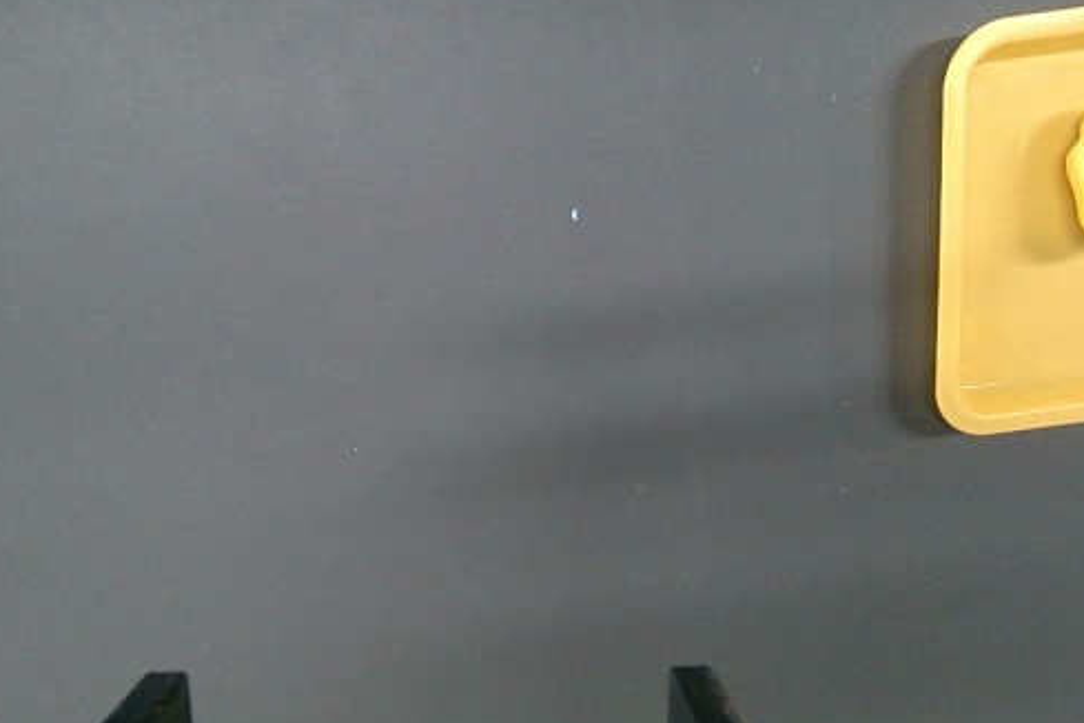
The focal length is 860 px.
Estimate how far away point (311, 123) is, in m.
0.54
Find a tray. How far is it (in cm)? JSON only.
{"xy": [1065, 329], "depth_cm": 58.5}
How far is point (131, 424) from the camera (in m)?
0.59
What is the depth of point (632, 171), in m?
0.55
